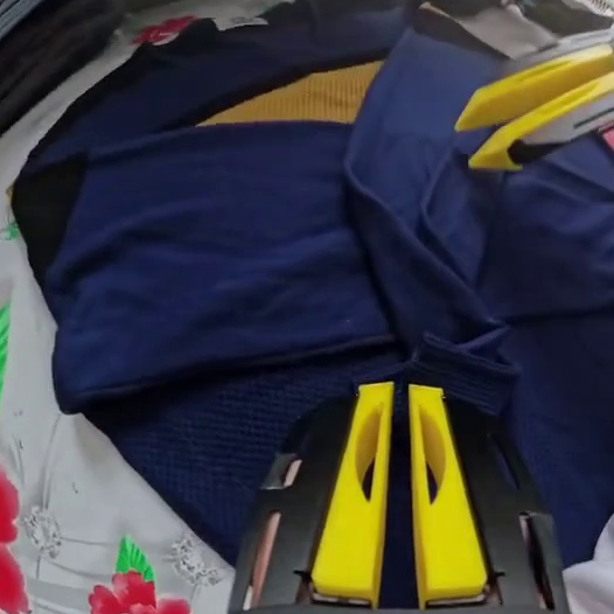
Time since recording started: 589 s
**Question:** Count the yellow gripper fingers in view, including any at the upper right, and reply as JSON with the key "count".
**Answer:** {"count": 4}

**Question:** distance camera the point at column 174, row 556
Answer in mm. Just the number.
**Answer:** 129

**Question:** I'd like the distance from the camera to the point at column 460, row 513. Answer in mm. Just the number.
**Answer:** 59

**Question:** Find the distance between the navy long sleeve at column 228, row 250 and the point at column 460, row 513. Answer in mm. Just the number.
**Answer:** 160

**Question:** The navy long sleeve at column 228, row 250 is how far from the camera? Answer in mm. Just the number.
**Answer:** 178

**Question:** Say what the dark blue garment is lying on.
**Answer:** The dark blue garment is lying on a white cloth with a floral pattern.

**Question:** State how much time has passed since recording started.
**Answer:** 589 seconds have passed since recording started.

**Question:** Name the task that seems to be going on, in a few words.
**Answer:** Folding clothes

